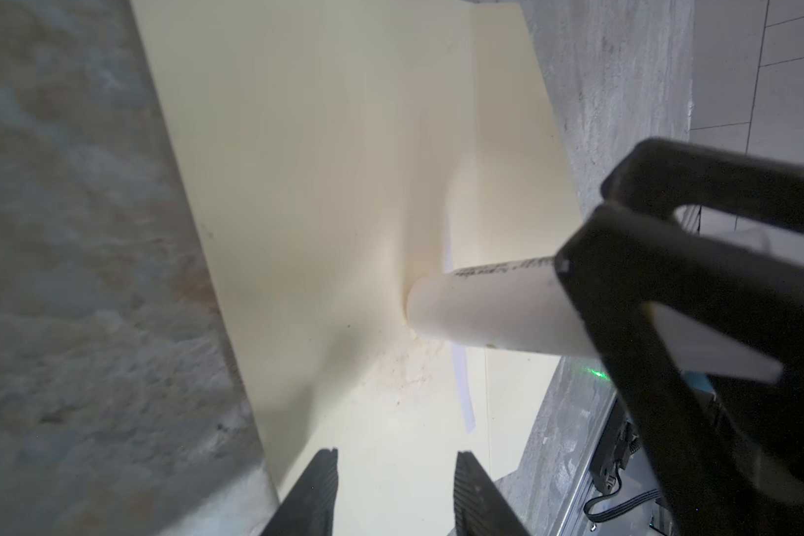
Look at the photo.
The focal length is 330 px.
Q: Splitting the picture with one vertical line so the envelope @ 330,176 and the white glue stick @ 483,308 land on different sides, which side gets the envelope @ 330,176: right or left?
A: Left.
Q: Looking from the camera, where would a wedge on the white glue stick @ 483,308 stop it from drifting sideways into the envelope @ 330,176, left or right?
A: Left.
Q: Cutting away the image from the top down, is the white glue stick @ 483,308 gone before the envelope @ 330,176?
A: No.
